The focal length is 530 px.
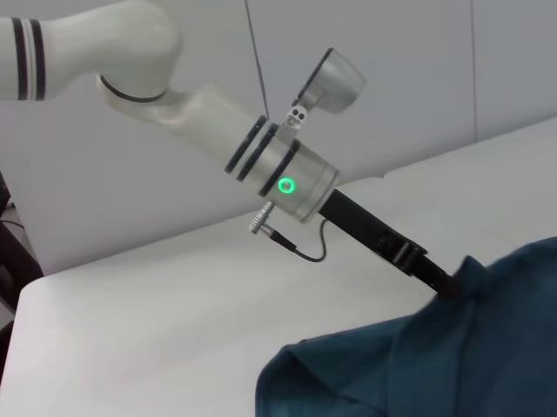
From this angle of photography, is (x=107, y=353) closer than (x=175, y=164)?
Yes

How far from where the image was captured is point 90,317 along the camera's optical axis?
66.1 centimetres

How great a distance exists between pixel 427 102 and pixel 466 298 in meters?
0.49

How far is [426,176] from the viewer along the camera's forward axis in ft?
2.87

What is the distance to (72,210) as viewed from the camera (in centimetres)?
78.8

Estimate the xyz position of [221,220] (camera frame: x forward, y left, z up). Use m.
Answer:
(0.873, 0.102, -0.017)

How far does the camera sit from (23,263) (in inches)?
67.90

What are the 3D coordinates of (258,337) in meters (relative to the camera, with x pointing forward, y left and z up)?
(0.560, 0.027, -0.136)

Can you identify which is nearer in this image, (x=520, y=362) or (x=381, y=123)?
(x=520, y=362)

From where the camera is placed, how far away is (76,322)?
2.154 feet

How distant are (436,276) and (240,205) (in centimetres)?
43.4

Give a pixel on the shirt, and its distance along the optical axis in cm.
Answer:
(452, 356), 46.7 cm

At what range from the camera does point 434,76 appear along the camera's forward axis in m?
0.90

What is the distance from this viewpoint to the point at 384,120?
90.5cm

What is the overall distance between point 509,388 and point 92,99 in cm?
61.9

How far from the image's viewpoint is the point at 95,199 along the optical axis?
79.3 cm

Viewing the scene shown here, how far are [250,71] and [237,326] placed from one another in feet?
1.30

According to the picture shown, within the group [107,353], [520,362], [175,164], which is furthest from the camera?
[175,164]
